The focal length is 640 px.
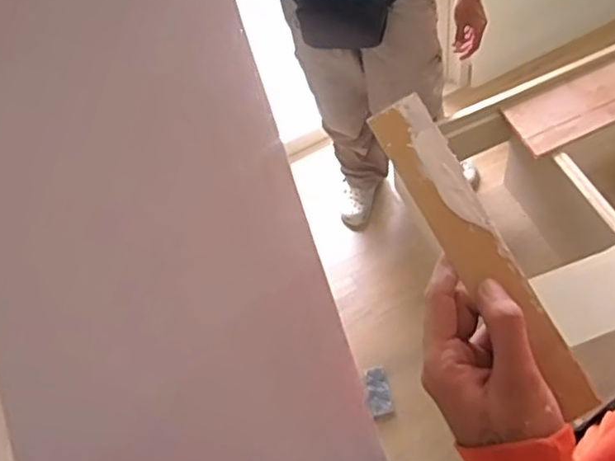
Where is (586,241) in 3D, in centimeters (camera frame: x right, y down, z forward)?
(94.2, 3.7, 208.2)

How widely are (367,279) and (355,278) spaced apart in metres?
0.042

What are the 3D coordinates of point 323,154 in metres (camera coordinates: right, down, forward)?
(0.058, -0.259, 2.189)

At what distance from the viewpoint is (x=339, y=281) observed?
2.051 meters

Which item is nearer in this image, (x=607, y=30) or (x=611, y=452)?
(x=611, y=452)

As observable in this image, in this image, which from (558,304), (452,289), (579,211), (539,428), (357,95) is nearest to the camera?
(539,428)

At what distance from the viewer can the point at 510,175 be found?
2.081 m

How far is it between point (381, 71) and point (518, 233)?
0.827 metres

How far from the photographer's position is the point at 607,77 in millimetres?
1793

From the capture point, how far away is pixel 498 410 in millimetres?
307

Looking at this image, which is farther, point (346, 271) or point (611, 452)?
point (346, 271)

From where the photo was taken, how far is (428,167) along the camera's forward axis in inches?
13.89

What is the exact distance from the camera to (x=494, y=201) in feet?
6.945

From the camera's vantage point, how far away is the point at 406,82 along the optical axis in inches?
63.91

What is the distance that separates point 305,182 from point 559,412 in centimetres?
192.5

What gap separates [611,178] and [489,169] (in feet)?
1.344

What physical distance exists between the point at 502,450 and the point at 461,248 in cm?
10.4

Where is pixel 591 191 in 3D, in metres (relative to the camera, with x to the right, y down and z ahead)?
(0.753, -0.102, 1.629)

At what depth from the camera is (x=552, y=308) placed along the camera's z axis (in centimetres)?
139.9

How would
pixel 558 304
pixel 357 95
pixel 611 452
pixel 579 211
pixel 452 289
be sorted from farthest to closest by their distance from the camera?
pixel 579 211
pixel 357 95
pixel 558 304
pixel 611 452
pixel 452 289

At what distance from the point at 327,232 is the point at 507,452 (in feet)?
6.347

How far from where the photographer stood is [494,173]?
83.28 inches

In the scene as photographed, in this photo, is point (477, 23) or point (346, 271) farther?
point (346, 271)
